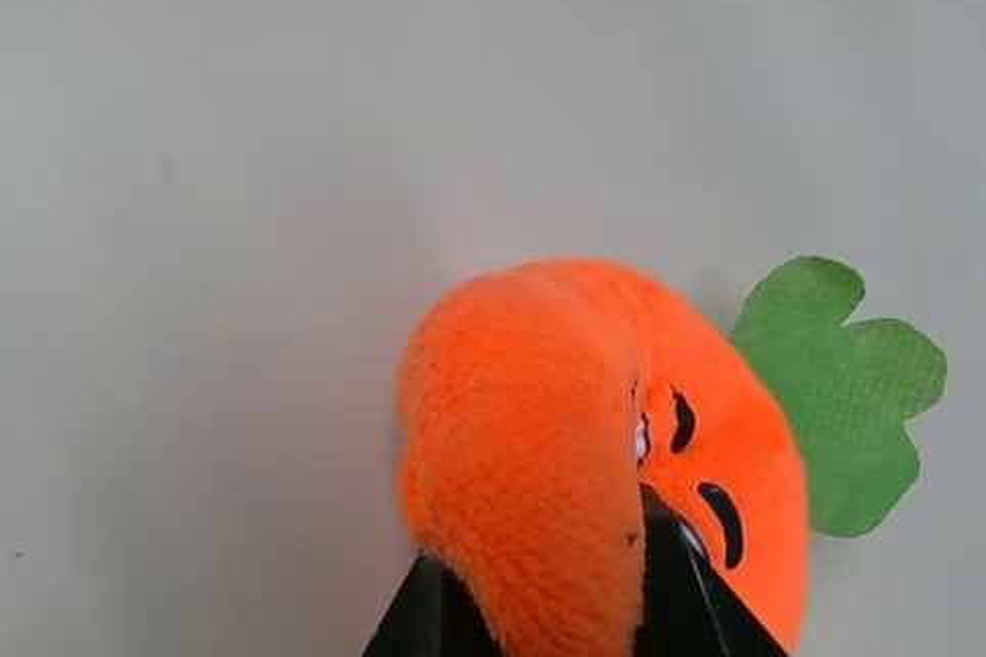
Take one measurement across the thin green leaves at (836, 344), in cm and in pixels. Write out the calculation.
Real size: about 4.6 cm
Edge pixels: (799, 258), (902, 494)
Size in the image = sqrt((902 - 799)^2 + (494 - 258)^2) = 257 px
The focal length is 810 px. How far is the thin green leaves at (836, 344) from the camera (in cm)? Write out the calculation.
Distance from the camera = focal length * real size / size in the image = 810 * 4.6 / 257 = 14.5 cm
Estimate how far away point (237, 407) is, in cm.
11.4
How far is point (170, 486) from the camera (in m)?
0.111
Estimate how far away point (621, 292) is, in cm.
10.7
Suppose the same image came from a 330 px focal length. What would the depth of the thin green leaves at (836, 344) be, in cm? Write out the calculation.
Distance from the camera = focal length * real size / size in the image = 330 * 4.6 / 257 = 5.9 cm
